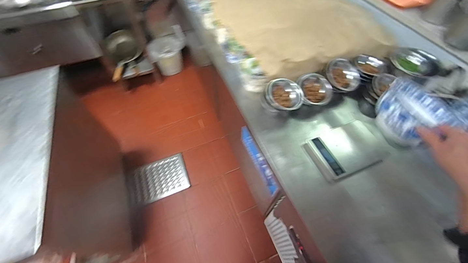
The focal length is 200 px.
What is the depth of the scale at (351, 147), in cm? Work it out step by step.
Edge pixels: (313, 162), (374, 135)
Real span ≈ 22.8 cm
Span in the image = √((374 - 313)² + (162 - 135)²) = 67 px
Distance = focal length × real span / span in the image = 200 × 22.8 / 67 = 68.1 cm
